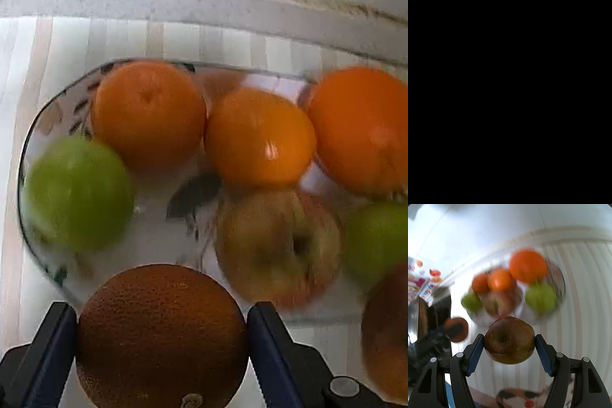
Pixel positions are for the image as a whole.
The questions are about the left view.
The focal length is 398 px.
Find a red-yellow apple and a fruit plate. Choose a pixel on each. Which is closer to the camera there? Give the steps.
Red-yellow apple: pixel (277, 245), depth ≈ 17.5 cm
Fruit plate: pixel (53, 265), depth ≈ 20.1 cm
Comparison: 17.5 < 20.1
Closer to the camera: red-yellow apple
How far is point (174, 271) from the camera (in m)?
0.111
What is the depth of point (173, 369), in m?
0.095
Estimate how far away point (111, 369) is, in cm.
9.8
